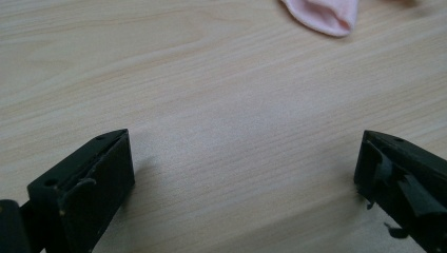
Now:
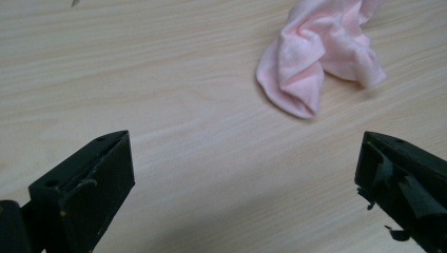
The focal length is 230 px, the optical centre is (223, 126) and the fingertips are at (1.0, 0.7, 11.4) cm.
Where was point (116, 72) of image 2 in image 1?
out of view
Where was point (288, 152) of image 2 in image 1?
[317, 72]
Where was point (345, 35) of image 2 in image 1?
out of view
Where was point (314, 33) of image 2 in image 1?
out of view
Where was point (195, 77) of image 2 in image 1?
out of view
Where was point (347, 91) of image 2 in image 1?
[393, 9]
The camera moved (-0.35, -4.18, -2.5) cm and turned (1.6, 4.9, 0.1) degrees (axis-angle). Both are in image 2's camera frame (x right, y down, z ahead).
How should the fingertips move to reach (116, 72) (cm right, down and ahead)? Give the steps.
Same point in image 1: out of view, so can't triangulate
Estimated depth ≈ 17.0 cm
Right of the camera = (x - centre x) × depth / focal length = (116 - 223) × 17.0 / 230 = -7.9 cm
Down from the camera = (y - centre y) × depth / focal length = (72 - 126) × 17.0 / 230 = -4.0 cm
Offset = (right, down, depth) - fingertips = (-7.9, -4.0, 17.0) - (1.0, 0.7, 11.4) = (-8.9, -4.7, 5.6) cm
Is that point where the fingertips would close? no
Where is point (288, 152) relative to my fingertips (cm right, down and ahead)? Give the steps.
Same point in image 1: (317, 72)
Lens distortion: small
With the camera's turn undone = (317, 72) rotated by (-1.6, -4.9, -0.1) degrees = (294, 80)
Shift in y = 80 - 152 = -72 px
Pixels from centre = 80 - 126 = -46 px
Depth = (focal length × move down - pixels from centre × move ahead) / shift = (230 × (-4.18) - (-46) × (-2.5)) / (-72) = (-961.4 - 115) / (-72) = -1076.4 / (-72) = 15.0 cm
Right of the camera = (x - centre x) × depth / focal length = (288 - 223) × 15.0 / 230 = 4.2 cm
Down from the camera = (y - centre y) × depth / focal length = (152 - 126) × 15.0 / 230 = 1.7 cm
Offset = (right, down, depth) - fingertips = (4.2, 1.7, 15.0) - (1.0, 0.7, 11.4) = (3.2, 1.0, 3.6) cm
Is that point where the fingertips would close? no
